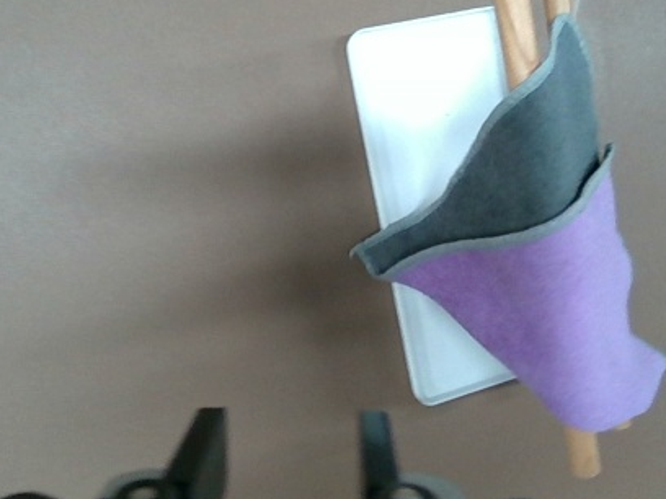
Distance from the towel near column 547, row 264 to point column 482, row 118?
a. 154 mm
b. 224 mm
a. 154 mm
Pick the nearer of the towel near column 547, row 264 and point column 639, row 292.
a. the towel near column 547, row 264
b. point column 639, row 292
a. the towel near column 547, row 264
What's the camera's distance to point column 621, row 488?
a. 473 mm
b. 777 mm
a. 473 mm
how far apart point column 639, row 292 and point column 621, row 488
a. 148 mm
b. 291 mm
a. 148 mm
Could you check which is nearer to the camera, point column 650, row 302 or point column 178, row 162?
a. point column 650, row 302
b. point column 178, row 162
b. point column 178, row 162
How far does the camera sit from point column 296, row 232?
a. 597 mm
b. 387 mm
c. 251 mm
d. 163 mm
b. 387 mm
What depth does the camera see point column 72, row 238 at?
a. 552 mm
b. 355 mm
b. 355 mm
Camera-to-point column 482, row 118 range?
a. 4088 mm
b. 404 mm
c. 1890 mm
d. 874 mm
b. 404 mm
